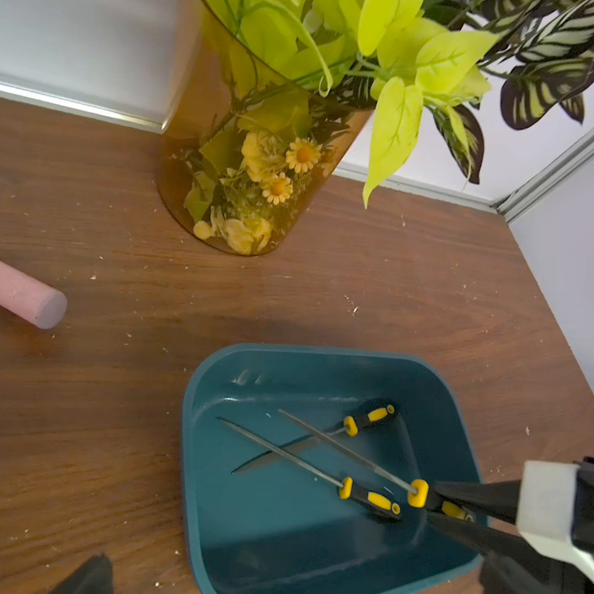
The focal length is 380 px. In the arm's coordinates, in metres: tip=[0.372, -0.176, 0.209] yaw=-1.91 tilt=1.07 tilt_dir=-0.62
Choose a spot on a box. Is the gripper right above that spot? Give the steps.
Box: pixel (188, 453)
Where the gripper would land: (155, 580)
Gap right in the image ≈ -0.004 m
Gap up in the image ≈ 0.058 m
Image right, in the arm's axes = (cos(yaw), sin(yaw)) = (cos(-1.91), sin(-1.91)) = (-0.333, -0.943)
Image up, in the arm's axes = (-sin(yaw), cos(yaw)) = (0.943, -0.333)
Move = gap right × image right + gap up × image up = -0.004 × (-0.333, -0.943) + 0.058 × (0.943, -0.333) = (0.056, -0.016) m
Target = tip + move = (0.372, -0.176) + (0.056, -0.016) = (0.428, -0.192) m
Length of the move = √(0.056² + (-0.016)²) = 0.058 m
Lined up (within 0.02 m)? 0.058 ≥ 0.02, so no
